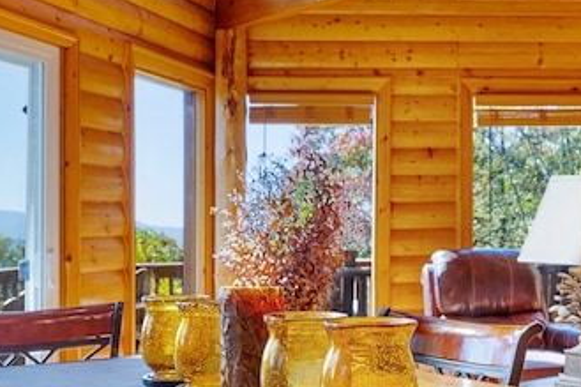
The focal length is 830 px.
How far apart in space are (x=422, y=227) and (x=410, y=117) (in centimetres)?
77

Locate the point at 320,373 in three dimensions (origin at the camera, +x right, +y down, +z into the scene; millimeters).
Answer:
(36, 214, 980)

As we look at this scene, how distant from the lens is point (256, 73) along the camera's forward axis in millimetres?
5859

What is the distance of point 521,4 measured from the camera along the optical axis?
19.1 ft

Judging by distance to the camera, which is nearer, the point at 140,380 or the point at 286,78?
the point at 140,380

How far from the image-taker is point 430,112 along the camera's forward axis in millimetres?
5787

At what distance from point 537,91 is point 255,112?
6.53 ft

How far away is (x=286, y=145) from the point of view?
578 cm

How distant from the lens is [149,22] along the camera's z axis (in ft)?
16.4

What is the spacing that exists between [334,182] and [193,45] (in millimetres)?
1376

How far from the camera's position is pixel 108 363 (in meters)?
1.88

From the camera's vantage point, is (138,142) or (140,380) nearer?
(140,380)

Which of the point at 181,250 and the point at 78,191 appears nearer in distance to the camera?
the point at 78,191

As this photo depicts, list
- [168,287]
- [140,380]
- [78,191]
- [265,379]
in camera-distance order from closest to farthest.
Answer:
[265,379], [140,380], [78,191], [168,287]

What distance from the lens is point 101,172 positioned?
178 inches

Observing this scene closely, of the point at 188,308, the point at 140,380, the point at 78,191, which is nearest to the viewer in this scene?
the point at 188,308

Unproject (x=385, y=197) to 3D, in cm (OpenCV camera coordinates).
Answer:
(66, 2, 574)

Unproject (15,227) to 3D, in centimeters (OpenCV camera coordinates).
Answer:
(-124, 16, 395)

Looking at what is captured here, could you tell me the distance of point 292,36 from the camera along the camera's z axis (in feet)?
19.2

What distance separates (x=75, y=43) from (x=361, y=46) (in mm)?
2194

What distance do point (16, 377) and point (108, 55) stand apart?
10.2 feet

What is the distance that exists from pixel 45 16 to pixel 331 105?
86.5 inches

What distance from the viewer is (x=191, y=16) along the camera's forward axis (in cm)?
548
